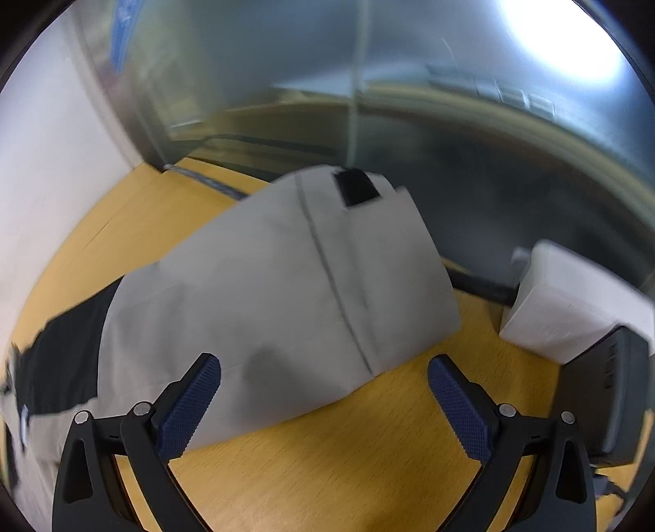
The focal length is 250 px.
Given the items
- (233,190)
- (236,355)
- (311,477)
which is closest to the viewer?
(311,477)

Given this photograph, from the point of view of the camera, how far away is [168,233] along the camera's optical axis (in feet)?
0.901

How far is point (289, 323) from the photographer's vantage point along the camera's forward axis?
144 millimetres

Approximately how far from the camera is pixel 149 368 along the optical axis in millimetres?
149

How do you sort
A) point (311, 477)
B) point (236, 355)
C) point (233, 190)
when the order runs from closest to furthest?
point (311, 477)
point (236, 355)
point (233, 190)

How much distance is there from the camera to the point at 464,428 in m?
0.067

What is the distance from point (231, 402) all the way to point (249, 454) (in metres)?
0.034

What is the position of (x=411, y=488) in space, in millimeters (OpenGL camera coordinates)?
(43, -102, -88)

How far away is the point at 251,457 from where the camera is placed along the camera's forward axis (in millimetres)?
115

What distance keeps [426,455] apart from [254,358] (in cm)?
11.0

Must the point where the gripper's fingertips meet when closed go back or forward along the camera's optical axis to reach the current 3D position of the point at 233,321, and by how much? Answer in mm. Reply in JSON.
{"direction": "forward", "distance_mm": 26}

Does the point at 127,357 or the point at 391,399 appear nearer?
the point at 391,399

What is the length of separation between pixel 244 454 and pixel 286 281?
0.364ft

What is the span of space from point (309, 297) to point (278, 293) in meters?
0.020

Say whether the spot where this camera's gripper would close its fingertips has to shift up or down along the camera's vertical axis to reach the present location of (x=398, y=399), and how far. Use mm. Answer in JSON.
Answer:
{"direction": "down", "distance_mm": 25}

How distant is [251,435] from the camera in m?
0.123

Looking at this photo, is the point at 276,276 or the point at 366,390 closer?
the point at 366,390

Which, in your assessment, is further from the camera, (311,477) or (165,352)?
(165,352)

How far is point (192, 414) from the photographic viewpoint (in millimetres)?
76

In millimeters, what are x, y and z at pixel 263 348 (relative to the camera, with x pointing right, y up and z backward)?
(-35, -39, -141)

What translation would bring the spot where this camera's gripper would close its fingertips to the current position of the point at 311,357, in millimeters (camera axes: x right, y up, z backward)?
(-8, -5, -5)

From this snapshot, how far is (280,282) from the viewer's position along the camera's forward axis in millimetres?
156

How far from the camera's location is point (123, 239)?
32.0cm

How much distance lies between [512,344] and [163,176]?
0.622 m

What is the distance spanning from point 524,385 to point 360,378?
97mm

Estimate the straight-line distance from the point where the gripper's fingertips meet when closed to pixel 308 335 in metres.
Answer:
0.015

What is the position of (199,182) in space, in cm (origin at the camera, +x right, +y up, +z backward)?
(-19.6, 15.6, -34.2)
